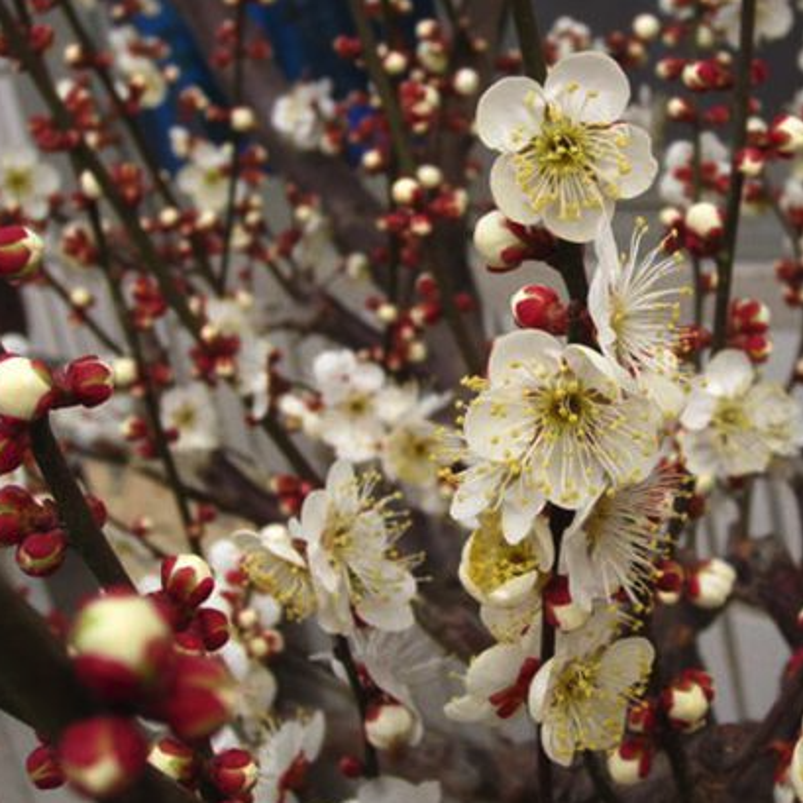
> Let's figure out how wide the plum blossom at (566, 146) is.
Roughly 0.9 in.
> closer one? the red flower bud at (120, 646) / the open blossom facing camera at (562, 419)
Going with the red flower bud.
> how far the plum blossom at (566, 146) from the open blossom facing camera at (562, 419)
The distance is about 1.4 in.
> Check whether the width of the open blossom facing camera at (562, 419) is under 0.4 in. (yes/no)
No
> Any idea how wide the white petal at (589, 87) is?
About 0.4 in across.
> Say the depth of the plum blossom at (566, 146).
9.6 in.
